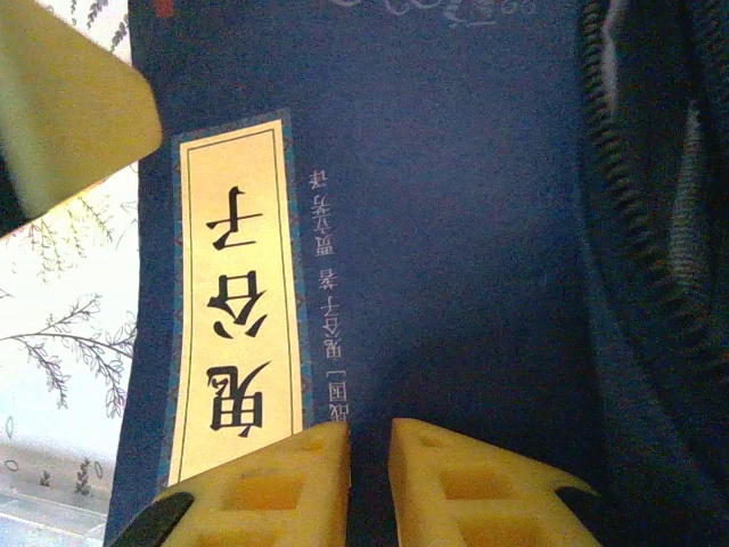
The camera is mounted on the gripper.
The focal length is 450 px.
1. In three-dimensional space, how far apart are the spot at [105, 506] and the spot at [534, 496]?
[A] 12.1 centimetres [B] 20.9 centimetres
A
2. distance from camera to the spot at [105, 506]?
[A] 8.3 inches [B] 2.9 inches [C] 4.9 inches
C
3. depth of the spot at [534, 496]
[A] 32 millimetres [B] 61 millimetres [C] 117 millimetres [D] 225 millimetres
B
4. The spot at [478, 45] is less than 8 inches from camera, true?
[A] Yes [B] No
A
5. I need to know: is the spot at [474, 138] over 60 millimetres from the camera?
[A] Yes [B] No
A
